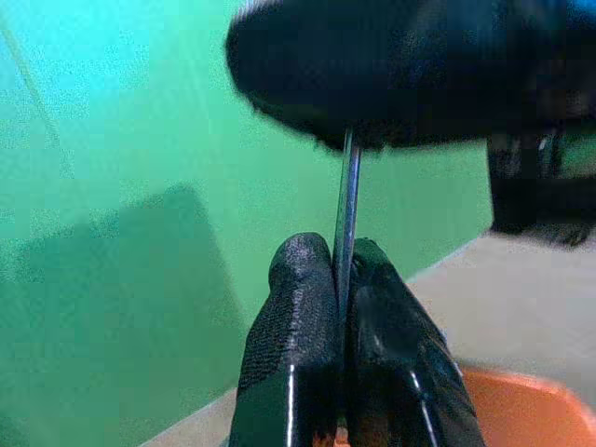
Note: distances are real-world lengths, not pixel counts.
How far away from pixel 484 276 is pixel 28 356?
45.4 centimetres

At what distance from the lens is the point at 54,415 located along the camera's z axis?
0.892 ft

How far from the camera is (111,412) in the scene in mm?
293

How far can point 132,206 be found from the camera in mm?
283

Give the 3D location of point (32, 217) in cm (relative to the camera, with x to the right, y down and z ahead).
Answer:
(-18.1, -0.4, 25.0)

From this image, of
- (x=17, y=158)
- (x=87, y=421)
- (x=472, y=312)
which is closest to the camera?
(x=17, y=158)

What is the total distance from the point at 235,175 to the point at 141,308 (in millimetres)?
131

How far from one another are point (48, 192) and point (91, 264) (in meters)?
0.058

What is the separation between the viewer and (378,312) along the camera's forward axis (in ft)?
0.210

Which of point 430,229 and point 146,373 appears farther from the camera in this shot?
point 430,229

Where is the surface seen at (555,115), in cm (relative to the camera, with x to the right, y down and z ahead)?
(4.4, -1.9, 6.5)

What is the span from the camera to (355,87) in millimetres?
66

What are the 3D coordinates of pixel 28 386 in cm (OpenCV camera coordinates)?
(-19.1, 11.3, 26.1)

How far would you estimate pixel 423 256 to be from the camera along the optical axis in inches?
19.02

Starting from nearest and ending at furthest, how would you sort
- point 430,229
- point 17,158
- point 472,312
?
point 17,158, point 472,312, point 430,229

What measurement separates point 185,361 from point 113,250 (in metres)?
0.115

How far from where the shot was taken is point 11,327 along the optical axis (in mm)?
252

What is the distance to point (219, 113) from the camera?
1.007 ft

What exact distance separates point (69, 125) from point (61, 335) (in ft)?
0.488

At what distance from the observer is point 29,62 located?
239 millimetres

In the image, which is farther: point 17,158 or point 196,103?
point 196,103

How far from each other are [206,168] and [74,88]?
10.5 cm

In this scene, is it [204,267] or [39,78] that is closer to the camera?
[39,78]
